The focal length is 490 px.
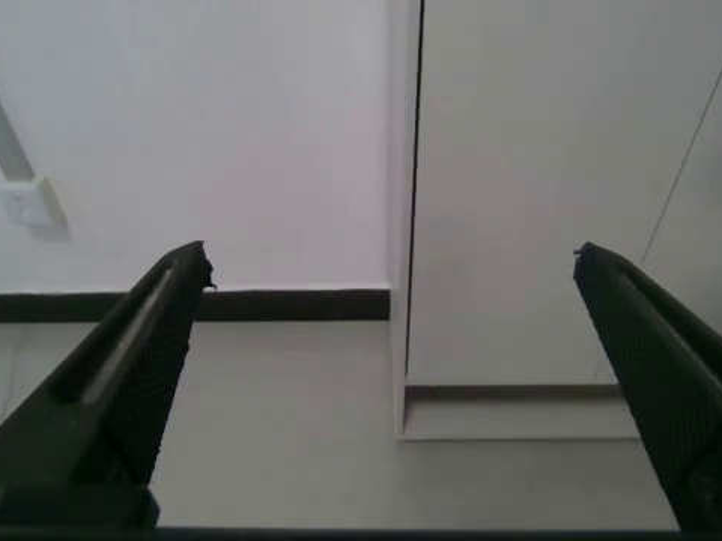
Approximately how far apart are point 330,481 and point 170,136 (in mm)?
487

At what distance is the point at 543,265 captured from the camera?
46.8cm

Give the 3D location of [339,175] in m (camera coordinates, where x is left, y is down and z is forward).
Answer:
(0.031, -0.129, 0.661)

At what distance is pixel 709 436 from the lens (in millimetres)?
81

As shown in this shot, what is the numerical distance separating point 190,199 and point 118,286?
209 mm

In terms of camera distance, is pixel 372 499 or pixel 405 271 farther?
pixel 372 499

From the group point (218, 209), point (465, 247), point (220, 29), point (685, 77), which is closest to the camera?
point (685, 77)

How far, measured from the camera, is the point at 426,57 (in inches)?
13.60

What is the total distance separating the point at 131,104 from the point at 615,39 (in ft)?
1.756

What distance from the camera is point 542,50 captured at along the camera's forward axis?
1.138ft

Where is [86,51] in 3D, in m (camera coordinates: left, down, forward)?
(0.324, -0.258, 0.568)

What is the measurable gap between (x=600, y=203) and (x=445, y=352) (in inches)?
8.63

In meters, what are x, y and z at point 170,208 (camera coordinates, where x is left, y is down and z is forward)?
(0.271, -0.088, 0.687)

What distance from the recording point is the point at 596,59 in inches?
13.87

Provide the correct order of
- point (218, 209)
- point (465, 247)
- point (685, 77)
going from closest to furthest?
1. point (685, 77)
2. point (465, 247)
3. point (218, 209)

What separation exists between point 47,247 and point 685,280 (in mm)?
827

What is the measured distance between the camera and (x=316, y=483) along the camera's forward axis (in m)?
0.610

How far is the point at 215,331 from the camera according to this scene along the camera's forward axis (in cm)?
77.7

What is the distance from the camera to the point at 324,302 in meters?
0.782

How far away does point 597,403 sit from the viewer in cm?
67.5

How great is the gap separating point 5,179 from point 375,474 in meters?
0.627

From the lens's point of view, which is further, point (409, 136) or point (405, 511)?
point (405, 511)

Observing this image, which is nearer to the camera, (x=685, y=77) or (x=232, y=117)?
(x=685, y=77)
